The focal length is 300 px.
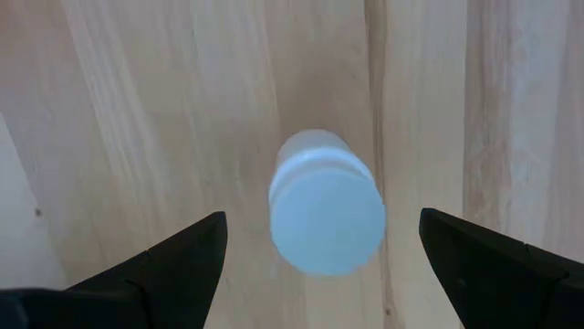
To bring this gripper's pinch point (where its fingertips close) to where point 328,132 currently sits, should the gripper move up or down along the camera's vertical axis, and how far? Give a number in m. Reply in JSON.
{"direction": "up", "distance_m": 0.037}

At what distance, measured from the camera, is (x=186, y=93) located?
0.14m

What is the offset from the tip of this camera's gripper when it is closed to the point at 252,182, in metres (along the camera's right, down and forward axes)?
(-0.032, -0.012, 0.044)

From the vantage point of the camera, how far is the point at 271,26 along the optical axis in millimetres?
133

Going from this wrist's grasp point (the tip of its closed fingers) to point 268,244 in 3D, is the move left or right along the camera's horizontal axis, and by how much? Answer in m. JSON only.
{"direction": "left", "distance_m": 0.024}

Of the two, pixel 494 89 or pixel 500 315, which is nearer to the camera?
pixel 500 315

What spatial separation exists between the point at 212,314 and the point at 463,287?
0.481 feet

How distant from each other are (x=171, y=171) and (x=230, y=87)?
0.05 metres

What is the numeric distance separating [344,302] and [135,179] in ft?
0.45

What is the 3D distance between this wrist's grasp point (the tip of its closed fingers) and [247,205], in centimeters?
5.9

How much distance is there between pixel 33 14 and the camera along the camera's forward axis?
0.435 feet

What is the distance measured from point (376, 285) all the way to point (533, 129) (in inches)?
4.54

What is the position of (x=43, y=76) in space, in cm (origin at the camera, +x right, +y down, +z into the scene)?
(-12.0, -4.4, 14.0)

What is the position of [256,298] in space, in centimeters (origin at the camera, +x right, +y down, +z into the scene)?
(-2.2, 7.7, 17.4)

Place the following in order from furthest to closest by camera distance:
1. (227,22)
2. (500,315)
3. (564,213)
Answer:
(564,213)
(227,22)
(500,315)

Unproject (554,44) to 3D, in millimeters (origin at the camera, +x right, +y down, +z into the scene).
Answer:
(119, -56, 134)

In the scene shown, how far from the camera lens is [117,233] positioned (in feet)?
0.53

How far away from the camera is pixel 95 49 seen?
0.450 feet

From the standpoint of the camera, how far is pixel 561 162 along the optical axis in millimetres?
149

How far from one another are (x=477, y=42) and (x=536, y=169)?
0.07 m

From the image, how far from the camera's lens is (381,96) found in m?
0.14

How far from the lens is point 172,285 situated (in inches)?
2.66

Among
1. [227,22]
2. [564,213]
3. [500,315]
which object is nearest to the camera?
[500,315]

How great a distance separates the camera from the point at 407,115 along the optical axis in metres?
0.14

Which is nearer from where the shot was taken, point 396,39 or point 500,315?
point 500,315
